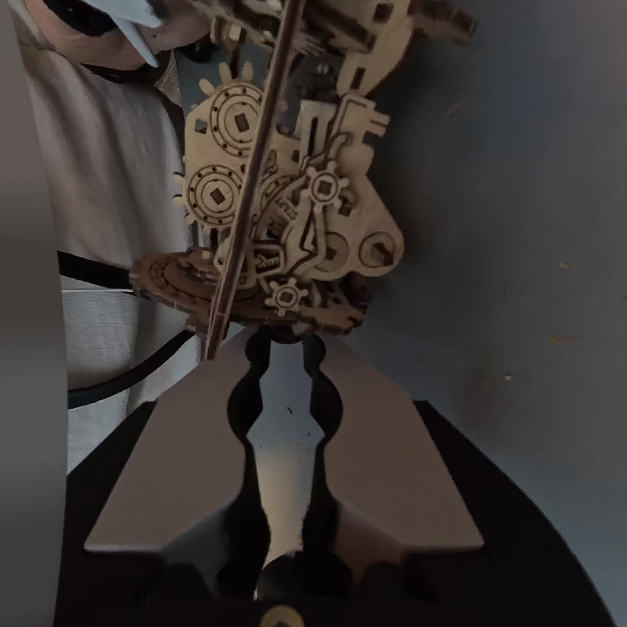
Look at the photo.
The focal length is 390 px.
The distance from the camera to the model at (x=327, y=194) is 96mm.
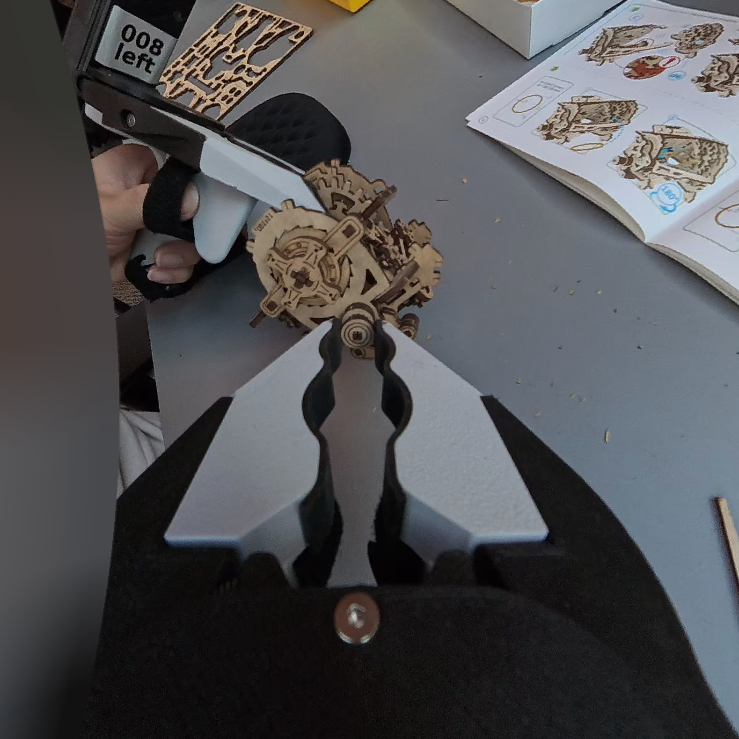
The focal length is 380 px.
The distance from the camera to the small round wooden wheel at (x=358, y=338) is 136mm.
